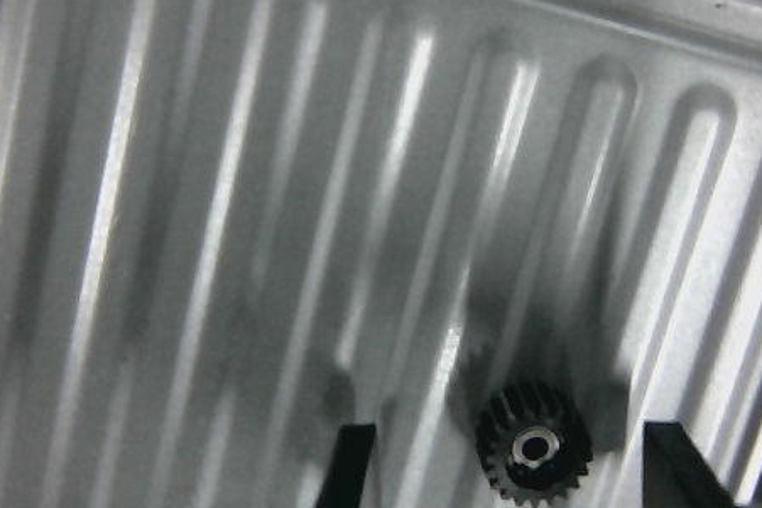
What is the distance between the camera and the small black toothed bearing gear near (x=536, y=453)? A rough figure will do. around 0.15 meters
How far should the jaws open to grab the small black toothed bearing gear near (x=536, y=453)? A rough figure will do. around 0.02 meters
